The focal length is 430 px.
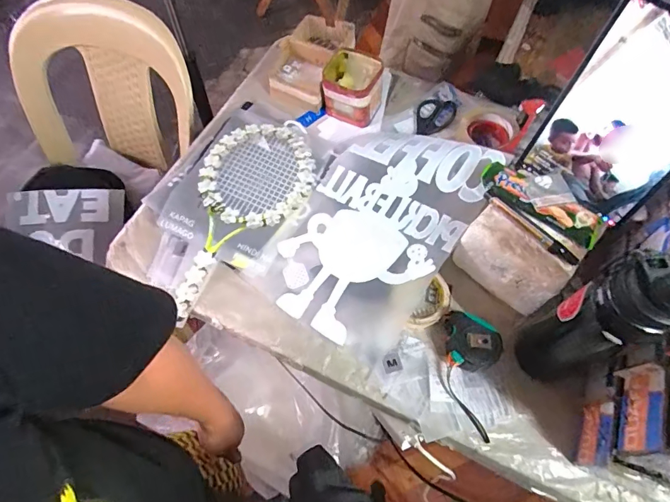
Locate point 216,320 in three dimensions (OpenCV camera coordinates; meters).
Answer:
(-0.173, 0.102, 0.631)

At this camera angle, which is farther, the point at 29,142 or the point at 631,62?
the point at 29,142

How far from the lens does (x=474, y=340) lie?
57.7 centimetres

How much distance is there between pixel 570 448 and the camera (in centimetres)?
57.0

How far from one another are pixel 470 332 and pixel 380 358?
130mm

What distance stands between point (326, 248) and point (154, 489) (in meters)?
0.377

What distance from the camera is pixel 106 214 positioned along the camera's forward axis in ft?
3.127

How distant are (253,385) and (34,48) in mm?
925

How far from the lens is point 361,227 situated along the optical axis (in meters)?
0.669

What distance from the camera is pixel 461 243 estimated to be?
24.21 inches

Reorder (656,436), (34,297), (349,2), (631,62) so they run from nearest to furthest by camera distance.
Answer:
(34,297), (656,436), (631,62), (349,2)

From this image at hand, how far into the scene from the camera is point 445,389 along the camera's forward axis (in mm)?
587

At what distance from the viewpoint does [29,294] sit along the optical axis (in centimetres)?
23.8

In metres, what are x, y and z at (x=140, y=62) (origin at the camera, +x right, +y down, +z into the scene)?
(-0.403, -0.391, 0.896)

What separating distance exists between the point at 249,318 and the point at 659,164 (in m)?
0.564

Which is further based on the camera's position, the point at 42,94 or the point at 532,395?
the point at 42,94

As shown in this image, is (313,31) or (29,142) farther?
(29,142)

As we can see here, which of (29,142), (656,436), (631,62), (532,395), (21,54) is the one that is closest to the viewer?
(656,436)

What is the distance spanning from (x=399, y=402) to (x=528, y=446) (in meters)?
0.173

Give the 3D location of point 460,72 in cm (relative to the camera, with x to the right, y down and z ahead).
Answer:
(34.0, -48.6, 117.5)

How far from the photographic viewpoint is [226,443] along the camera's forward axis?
1.909 feet

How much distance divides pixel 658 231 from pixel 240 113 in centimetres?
67.0

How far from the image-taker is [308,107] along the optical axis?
79.4 centimetres
